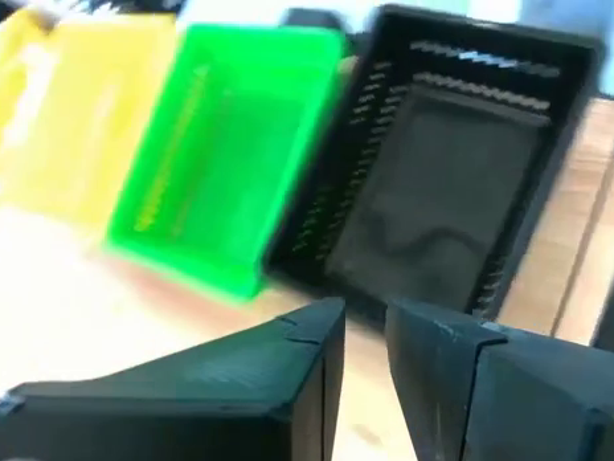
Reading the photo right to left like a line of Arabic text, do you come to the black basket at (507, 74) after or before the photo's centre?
before
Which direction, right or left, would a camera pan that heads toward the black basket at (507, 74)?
right
